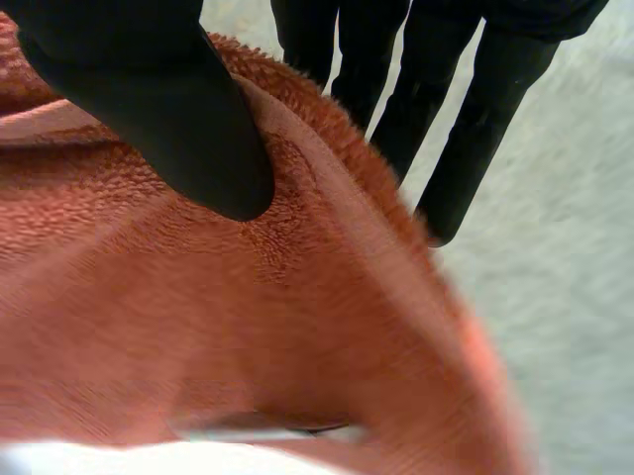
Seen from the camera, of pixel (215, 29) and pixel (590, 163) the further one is pixel (215, 29).
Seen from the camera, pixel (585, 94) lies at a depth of 488 mm.
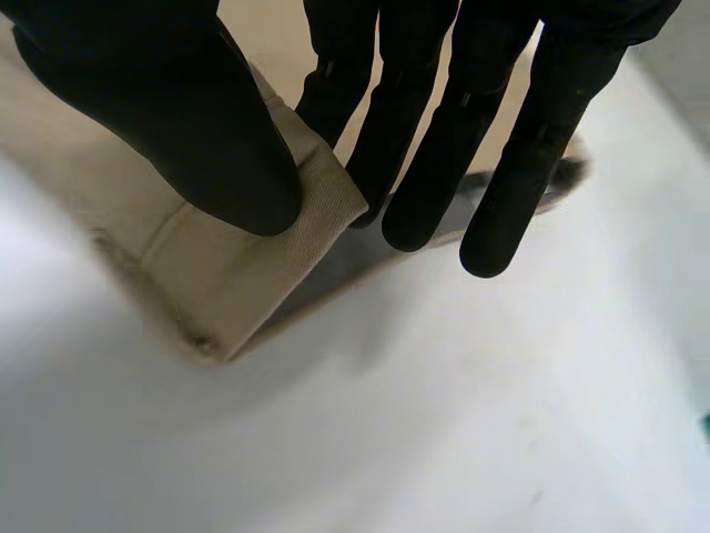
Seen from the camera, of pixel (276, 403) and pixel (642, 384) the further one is pixel (642, 384).
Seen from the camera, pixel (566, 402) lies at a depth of 238 mm.
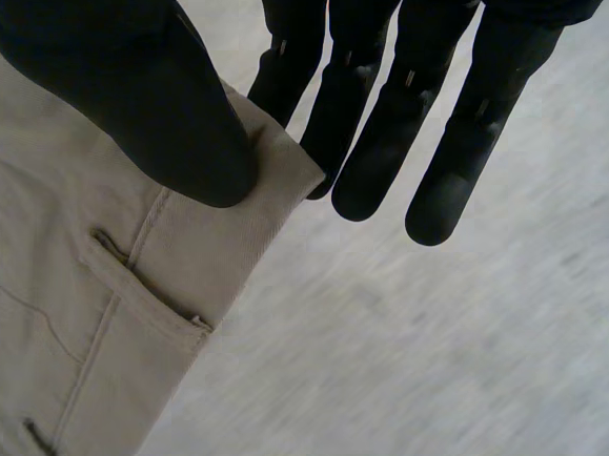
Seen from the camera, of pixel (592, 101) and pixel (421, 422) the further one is pixel (592, 101).
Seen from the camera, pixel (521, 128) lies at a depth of 711 mm.
